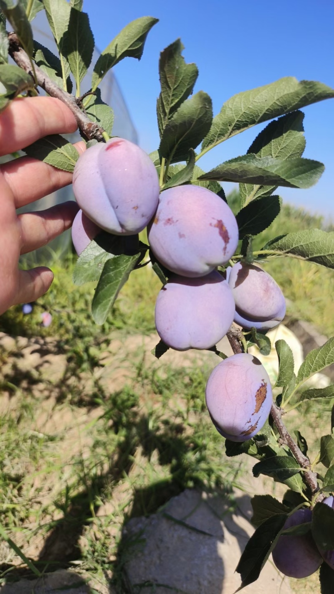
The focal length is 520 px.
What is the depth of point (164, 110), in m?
0.23
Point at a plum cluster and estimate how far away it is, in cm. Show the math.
Location: (190, 268)
Endpoints: (107, 142), (269, 411)
Size in the image = sqrt((269 - 107)^2 + (411 - 142)^2) = 314 px
Actual size ≈ 14.3 cm
Depth = focal length * actual size / size in the image = 520 * 14.3 / 314 = 23.7 cm
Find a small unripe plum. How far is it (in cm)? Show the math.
Location: (117, 186)
Endpoints: (98, 143), (136, 233)
Size in the image = sqrt((136 - 98)^2 + (233 - 143)^2) = 98 px
Actual size ≈ 4.2 cm
Depth = focal length * actual size / size in the image = 520 * 4.2 / 98 = 22.3 cm
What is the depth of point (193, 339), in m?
0.25
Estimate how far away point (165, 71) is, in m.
0.22
